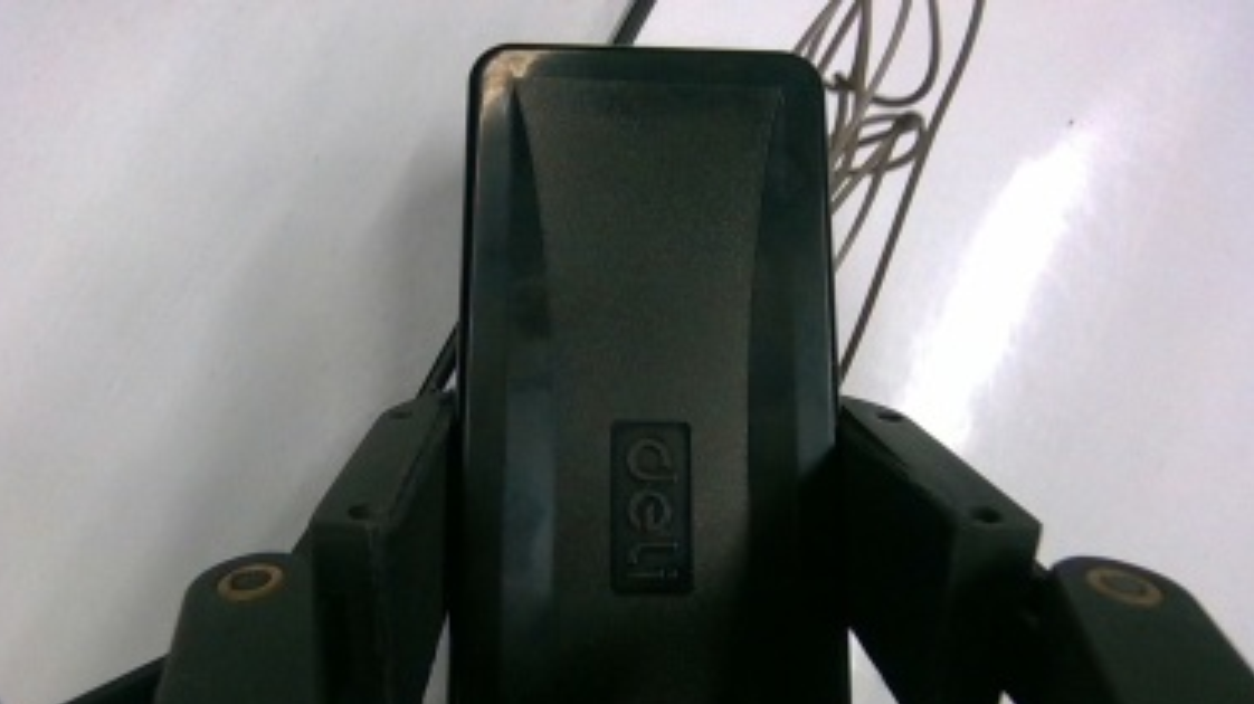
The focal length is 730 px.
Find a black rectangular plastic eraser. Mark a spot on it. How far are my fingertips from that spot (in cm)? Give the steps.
Where the fingertips would meet: pixel (635, 451), depth ≈ 11.4 cm
Black rectangular plastic eraser: pixel (648, 628), depth ≈ 8.0 cm
Ahead = object depth − fingertip depth = 8.0 − 11.4 = -3.4 cm
Right of the fingertips ≈ -0.1 cm
Down from the fingertips ≈ 1.7 cm
Total distance = √(ahead² + right² + down²) = √((-3.4)² + (-0.1)² + 1.7²) = 3.8 cm
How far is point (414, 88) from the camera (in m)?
0.14
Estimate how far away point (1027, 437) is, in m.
0.13
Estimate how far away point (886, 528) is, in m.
0.08
